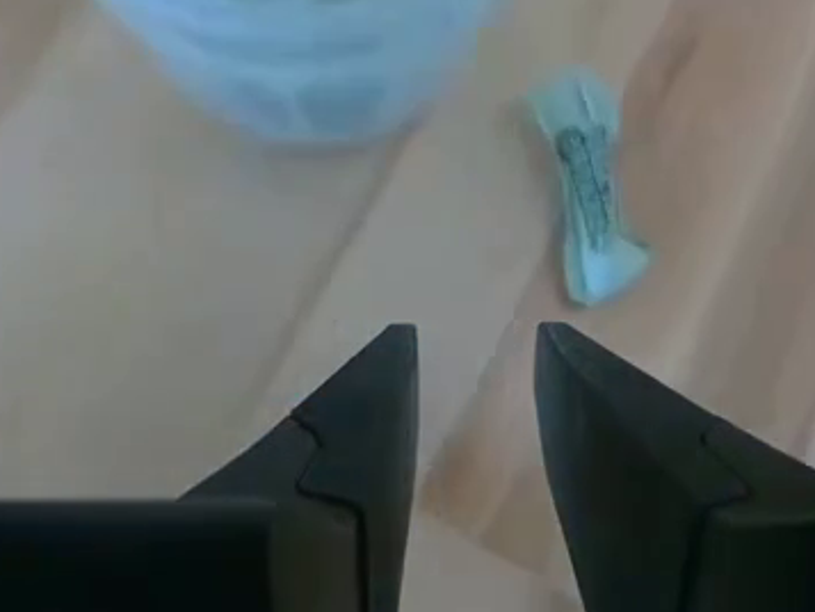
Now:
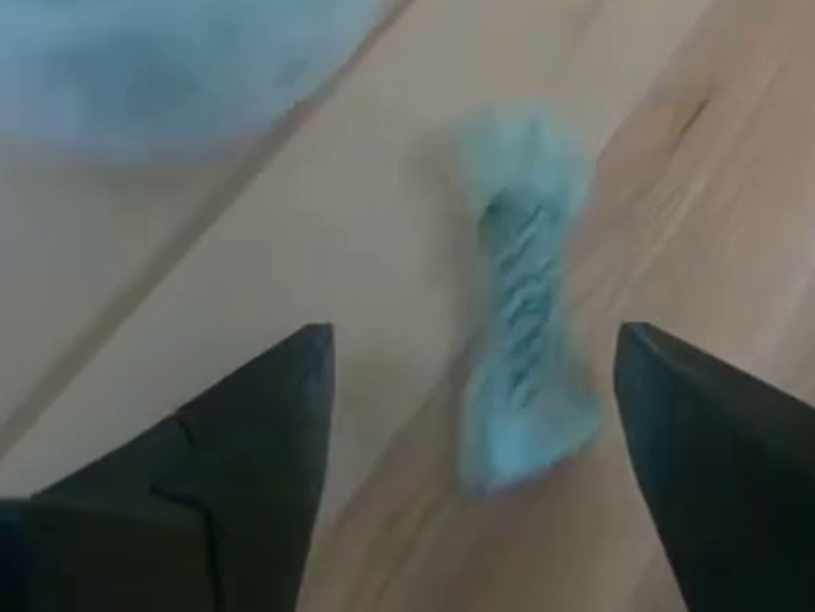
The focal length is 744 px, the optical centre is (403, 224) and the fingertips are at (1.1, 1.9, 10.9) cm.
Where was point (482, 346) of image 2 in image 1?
[567, 223]
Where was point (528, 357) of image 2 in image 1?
[599, 222]
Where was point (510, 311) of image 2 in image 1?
[584, 197]
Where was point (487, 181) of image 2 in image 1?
[553, 123]
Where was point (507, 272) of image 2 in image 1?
[577, 175]
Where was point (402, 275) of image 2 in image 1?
[506, 199]
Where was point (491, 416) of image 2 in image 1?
[583, 260]
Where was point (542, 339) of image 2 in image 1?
[606, 211]
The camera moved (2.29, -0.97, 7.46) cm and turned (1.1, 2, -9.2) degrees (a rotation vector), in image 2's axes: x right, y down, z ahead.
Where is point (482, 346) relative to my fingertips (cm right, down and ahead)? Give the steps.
In image 1: (567, 223)
Lens distortion: small
Without the rotation = (567, 223) rotated by (-1.1, -2, 9.2) degrees = (537, 261)
Disparity in y = 261 − 346 = -85 px
Pixels from centre = 261 − 224 = 37 px
Depth = (focal length × move down − pixels from centre × move ahead) ÷ disparity = (744 × (-0.97) − 37 × 7.46) ÷ (-85) = (-721.68 − 276.02) ÷ (-85) = -997.7 ÷ (-85) = 11.7 cm
Right of the camera = (x − centre x) × depth ÷ focal length = (482 − 403) × 11.7 ÷ 744 = 1.2 cm
Down from the camera = (y − centre y) × depth ÷ focal length = (346 − 224) × 11.7 ÷ 744 = 1.9 cm
Offset = (right, down, depth) − fingertips = (1.2, 1.9, 11.7) − (1.1, 1.9, 10.9) = (0.1, 0.0, 0.8) cm
Is that point where the fingertips would close? maybe
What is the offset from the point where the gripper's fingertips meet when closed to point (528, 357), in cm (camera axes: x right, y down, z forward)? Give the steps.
In image 1: (599, 222)
Lens distortion: small
Without the rotation = (599, 222) rotated by (-1.1, -2, 9.2) degrees = (568, 265)
Disparity in y = 265 − 357 = -92 px
Pixels from centre = 265 − 224 = 41 px
Depth = (focal length × move down − pixels from centre × move ahead) ÷ disparity = (744 × (-0.97) − 41 × 7.46) ÷ (-92) = (-721.68 − 305.86) ÷ (-92) = -1027.54 ÷ (-92) = 11.2 cm
Right of the camera = (x − centre x) × depth ÷ focal length = (528 − 403) × 11.2 ÷ 744 = 1.9 cm
Down from the camera = (y − centre y) × depth ÷ focal length = (357 − 224) × 11.2 ÷ 744 = 2.0 cm
Offset = (right, down, depth) − fingertips = (1.9, 2.0, 11.2) − (1.1, 1.9, 10.9) = (0.8, 0.1, 0.3) cm
Is that point where the fingertips would close? yes
